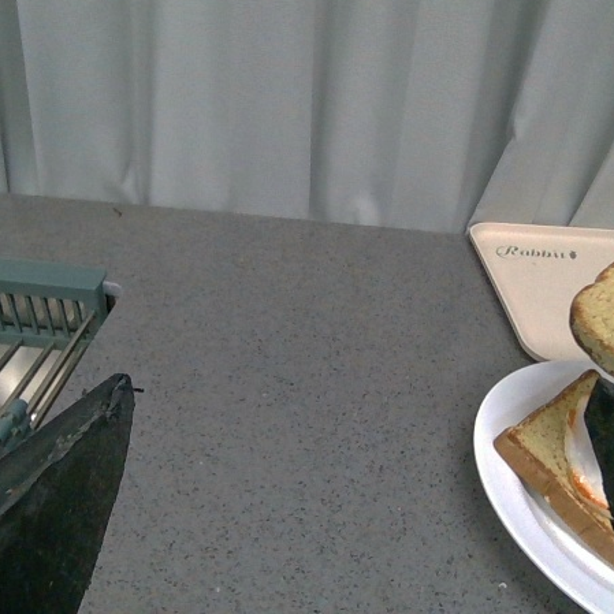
what's the x/y/z offset of the egg slice from the fingertips in millimeters? camera axes: x forward, y left, z up
=> (238, -166, -96)
